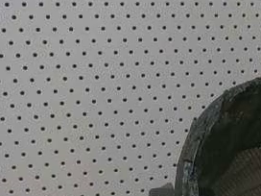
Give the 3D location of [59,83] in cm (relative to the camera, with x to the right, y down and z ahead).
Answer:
(-8.1, -1.7, 44.3)

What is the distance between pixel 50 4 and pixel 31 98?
0.11m

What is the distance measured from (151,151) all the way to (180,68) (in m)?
0.11

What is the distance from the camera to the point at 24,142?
0.44m

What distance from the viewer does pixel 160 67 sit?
1.506 ft

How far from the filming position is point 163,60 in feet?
1.51

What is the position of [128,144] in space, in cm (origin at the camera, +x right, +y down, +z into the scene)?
(-0.2, 5.7, 45.9)

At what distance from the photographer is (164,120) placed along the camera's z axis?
0.46 metres

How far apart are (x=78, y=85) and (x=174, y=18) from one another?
139 mm

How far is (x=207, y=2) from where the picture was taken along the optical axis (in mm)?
462

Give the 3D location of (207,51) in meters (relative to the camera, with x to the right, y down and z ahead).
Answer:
(0.096, -0.058, 0.466)

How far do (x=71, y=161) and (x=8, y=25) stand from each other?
0.17m

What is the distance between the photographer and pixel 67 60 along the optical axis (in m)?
0.44

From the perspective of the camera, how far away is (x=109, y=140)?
0.46 meters

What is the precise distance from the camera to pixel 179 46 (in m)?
0.46

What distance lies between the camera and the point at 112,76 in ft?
1.50

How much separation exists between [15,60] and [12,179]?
135mm

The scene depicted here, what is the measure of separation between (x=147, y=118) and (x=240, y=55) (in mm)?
144
